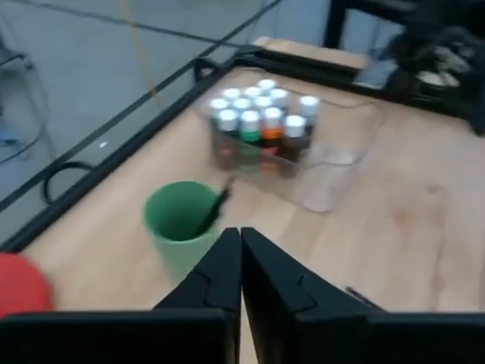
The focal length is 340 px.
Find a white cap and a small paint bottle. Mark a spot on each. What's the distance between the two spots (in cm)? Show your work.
White cap: pixel (294, 121), depth ≈ 48.2 cm
Small paint bottle: pixel (250, 124), depth ≈ 49.4 cm
Difference across the image ≈ 6.1 cm
Depth difference = 49.4 - 48.2 = 1.2 cm
Distance = √(difference across the image² + depth difference²) = √(6.1² + 1.2²) = 6.2 cm
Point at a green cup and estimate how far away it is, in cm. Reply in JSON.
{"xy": [179, 204], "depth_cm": 39.1}
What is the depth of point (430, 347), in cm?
3.6
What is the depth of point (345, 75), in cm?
73.8
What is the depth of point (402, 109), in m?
0.655
